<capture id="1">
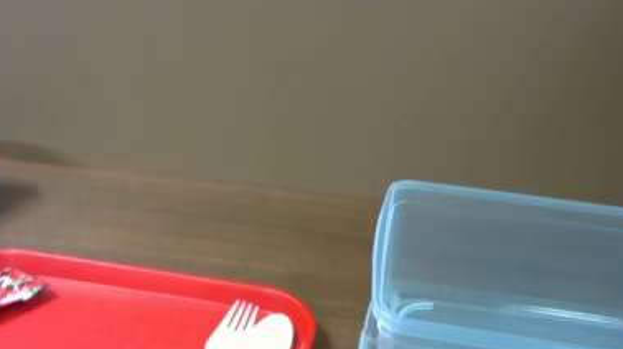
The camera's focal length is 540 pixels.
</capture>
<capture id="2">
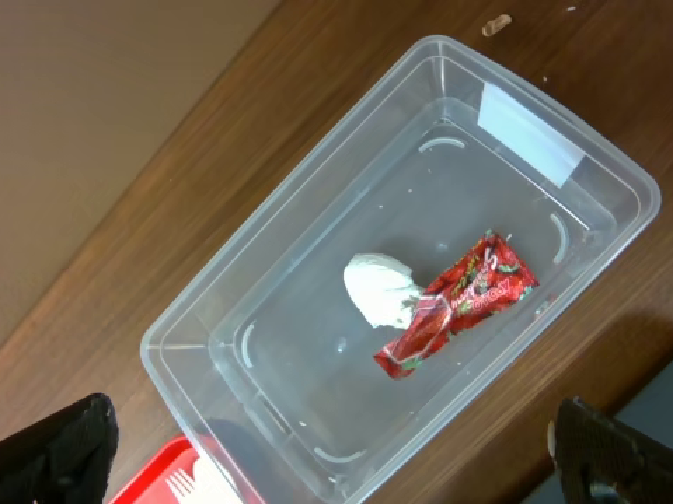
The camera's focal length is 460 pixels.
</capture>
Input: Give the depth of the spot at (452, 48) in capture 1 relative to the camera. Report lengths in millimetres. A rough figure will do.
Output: about 534 mm
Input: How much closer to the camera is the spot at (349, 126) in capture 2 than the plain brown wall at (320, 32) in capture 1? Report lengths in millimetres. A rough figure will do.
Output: 232 mm
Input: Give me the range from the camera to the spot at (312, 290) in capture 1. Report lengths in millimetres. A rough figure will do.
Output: about 437 mm
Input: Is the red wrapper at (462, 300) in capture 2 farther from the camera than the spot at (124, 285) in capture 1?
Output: nope
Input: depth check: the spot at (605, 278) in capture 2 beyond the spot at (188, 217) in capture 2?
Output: nope
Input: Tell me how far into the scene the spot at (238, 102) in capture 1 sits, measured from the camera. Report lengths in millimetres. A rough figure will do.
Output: about 599 mm
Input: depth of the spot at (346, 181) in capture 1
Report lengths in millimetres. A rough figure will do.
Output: about 615 mm
